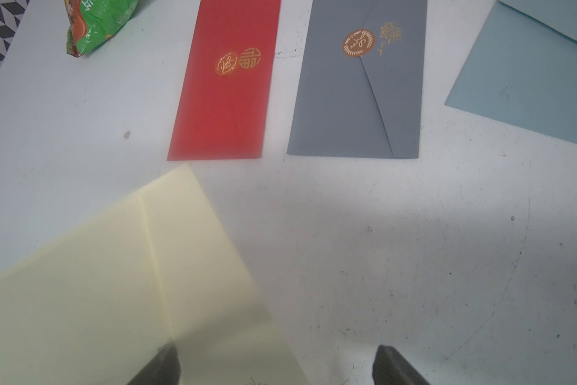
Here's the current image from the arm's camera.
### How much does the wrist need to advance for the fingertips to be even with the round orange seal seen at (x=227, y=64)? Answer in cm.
26.4 cm

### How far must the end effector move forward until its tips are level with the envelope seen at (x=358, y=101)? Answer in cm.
18.2 cm

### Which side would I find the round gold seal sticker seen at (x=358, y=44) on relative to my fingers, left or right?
right

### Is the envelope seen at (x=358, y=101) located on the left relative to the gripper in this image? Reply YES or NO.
NO

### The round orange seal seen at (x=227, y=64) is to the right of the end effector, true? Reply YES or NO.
NO

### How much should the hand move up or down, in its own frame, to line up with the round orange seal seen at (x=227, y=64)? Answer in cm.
10.5 cm up

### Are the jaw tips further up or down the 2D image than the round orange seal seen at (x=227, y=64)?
down

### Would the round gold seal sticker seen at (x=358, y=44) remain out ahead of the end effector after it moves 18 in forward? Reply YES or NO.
NO

